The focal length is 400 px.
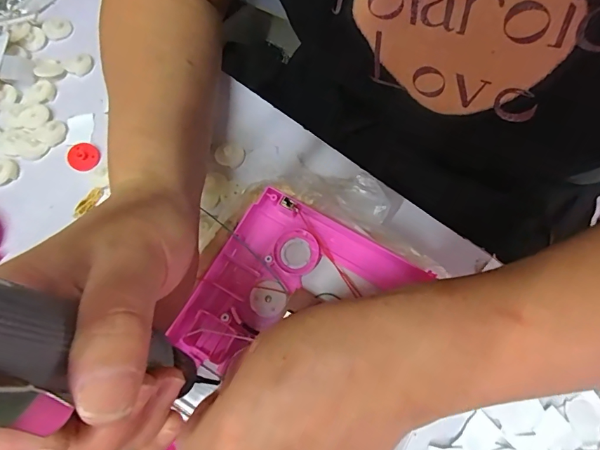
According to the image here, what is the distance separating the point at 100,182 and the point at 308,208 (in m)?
0.170

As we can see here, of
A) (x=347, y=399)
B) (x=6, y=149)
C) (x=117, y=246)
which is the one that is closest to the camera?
(x=117, y=246)

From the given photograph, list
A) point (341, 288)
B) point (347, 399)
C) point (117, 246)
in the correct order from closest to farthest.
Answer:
point (117, 246), point (347, 399), point (341, 288)

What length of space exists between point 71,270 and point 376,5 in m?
0.182

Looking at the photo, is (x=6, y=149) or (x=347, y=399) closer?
(x=347, y=399)

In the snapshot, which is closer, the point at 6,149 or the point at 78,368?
the point at 78,368

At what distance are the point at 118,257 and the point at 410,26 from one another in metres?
0.172

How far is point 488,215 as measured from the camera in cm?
33.2

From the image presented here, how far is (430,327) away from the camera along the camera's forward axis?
16.7cm

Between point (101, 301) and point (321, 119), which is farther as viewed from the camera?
point (321, 119)

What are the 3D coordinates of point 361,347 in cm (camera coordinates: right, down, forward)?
(2.6, 5.1, 17.3)

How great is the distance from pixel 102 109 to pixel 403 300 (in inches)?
12.04

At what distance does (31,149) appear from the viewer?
0.330 m

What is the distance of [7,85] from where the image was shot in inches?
13.49

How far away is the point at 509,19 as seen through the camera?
166 millimetres

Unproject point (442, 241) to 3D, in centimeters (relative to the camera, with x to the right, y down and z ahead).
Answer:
(11.0, 1.1, 30.6)

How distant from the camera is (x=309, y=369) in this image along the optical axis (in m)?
0.174

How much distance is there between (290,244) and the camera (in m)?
0.277

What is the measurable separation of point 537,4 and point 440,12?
4.1 cm

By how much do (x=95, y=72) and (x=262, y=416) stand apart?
0.329 meters

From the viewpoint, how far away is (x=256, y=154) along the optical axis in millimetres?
329

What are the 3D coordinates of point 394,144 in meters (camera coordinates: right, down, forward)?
(0.079, -0.067, 0.325)

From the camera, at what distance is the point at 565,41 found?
161mm
